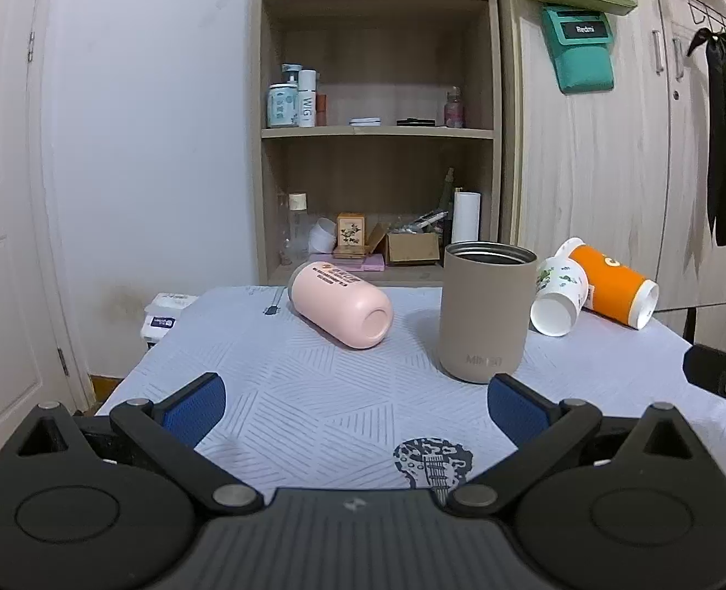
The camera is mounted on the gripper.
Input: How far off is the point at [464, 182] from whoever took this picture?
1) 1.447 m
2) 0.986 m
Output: 2) 0.986 m
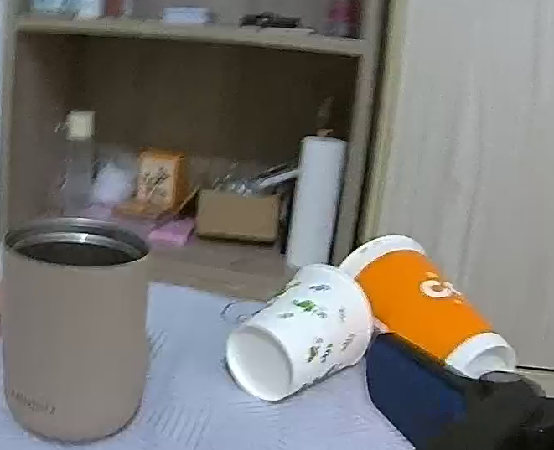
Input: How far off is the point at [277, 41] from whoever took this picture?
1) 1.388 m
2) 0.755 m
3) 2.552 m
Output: 2) 0.755 m
